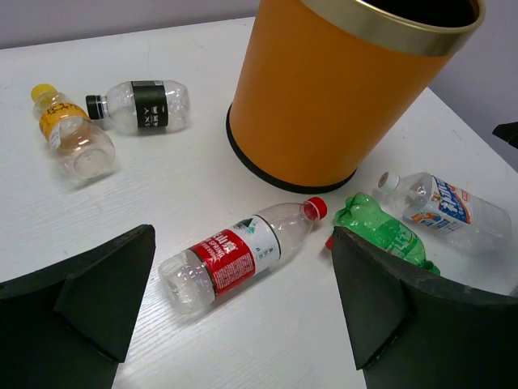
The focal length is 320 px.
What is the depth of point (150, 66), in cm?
53.4
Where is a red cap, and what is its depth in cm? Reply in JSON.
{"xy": [317, 202], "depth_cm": 42.3}
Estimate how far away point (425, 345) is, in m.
0.067
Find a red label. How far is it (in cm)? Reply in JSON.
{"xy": [225, 254], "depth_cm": 33.3}
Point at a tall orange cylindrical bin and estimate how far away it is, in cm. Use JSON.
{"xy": [333, 70], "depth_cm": 31.1}
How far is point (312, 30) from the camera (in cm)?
29.1
